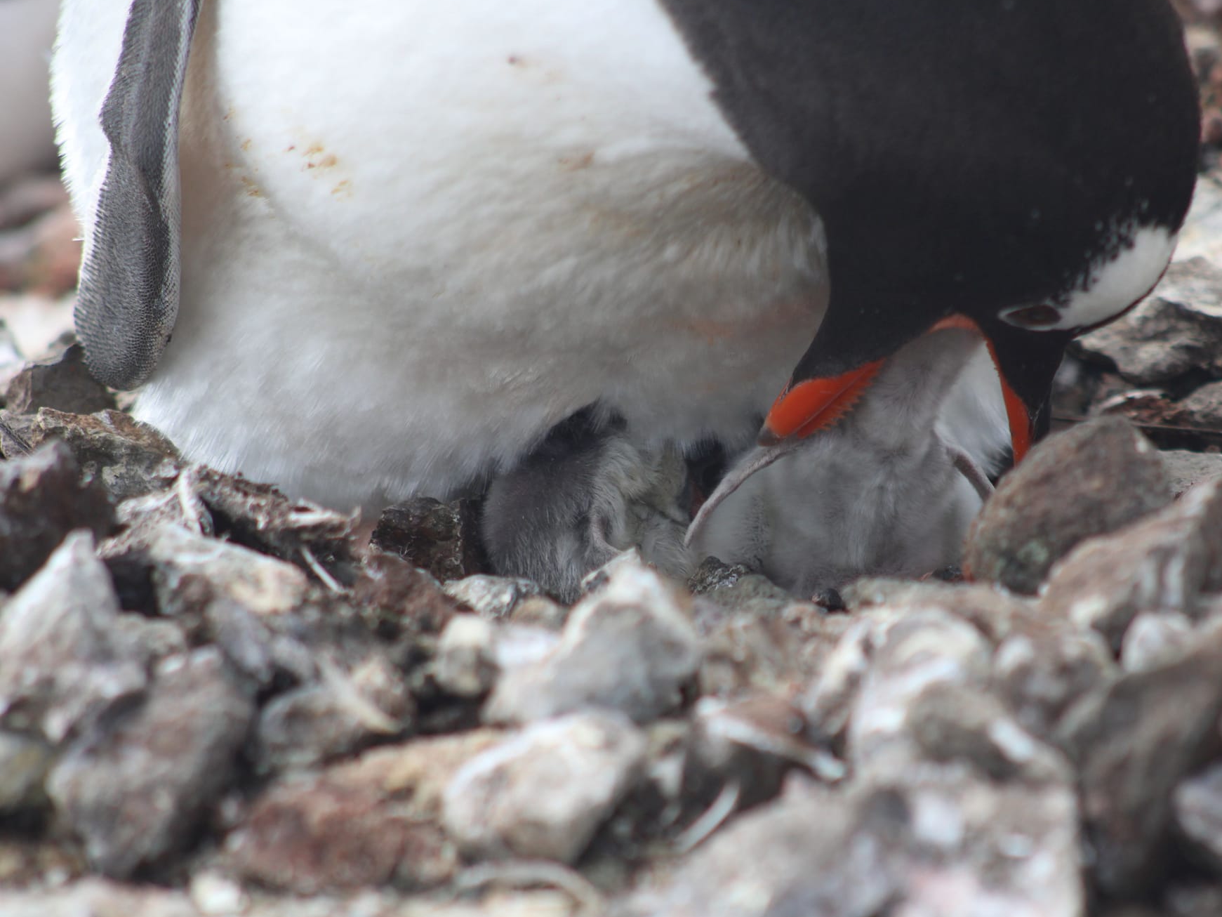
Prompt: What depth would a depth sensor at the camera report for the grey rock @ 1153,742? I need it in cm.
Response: Approx. 42.0 cm.

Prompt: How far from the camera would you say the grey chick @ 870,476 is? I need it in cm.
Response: Approx. 64.1 cm.

